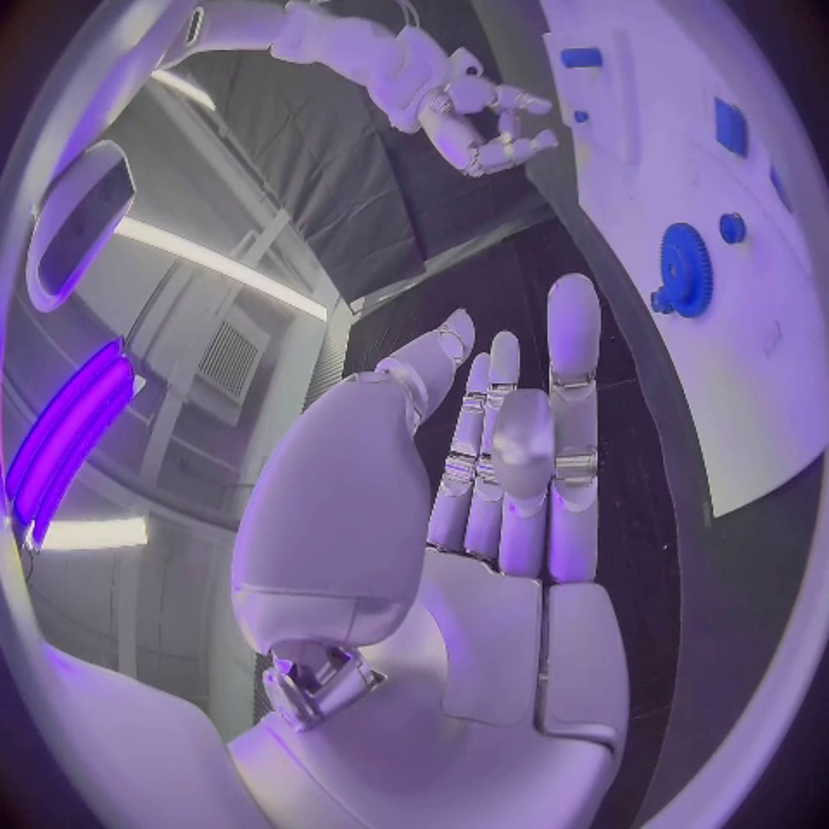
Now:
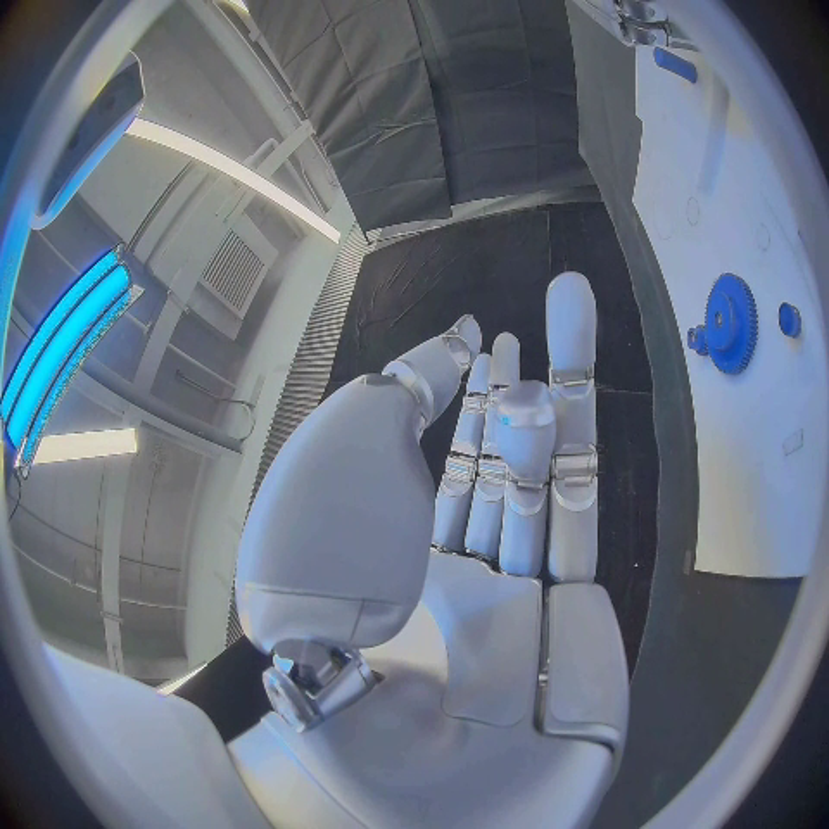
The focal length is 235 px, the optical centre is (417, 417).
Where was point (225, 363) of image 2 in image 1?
[228, 449]
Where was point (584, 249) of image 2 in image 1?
[552, 265]
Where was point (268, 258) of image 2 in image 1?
[261, 343]
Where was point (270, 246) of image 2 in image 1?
[261, 332]
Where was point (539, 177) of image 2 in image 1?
[499, 211]
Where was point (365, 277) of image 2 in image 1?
[354, 345]
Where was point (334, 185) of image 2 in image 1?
[315, 266]
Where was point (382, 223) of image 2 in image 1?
[364, 292]
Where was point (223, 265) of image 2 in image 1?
[219, 355]
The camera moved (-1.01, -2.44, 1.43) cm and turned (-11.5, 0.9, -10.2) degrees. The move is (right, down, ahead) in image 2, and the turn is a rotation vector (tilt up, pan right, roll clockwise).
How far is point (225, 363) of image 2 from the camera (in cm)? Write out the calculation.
Same point in image 1: (228, 449)
Lens distortion: too large to triangulate
Estimated depth ≈ 149.1 cm
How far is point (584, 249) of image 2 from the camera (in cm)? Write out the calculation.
Same point in image 1: (552, 265)
Lens distortion: too large to triangulate
Estimated depth ≈ 67.1 cm
